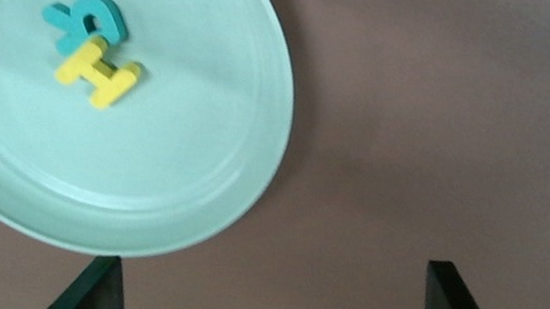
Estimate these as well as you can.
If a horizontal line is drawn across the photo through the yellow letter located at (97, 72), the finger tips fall below it.
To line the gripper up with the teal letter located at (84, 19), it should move 0.098 metres left and 0.089 metres up.
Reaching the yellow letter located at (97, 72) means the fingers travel 0.094 metres left, 0.063 metres up and 0.097 metres forward.
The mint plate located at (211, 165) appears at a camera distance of 0.279 metres.
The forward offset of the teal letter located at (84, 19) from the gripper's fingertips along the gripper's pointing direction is 0.093 metres.
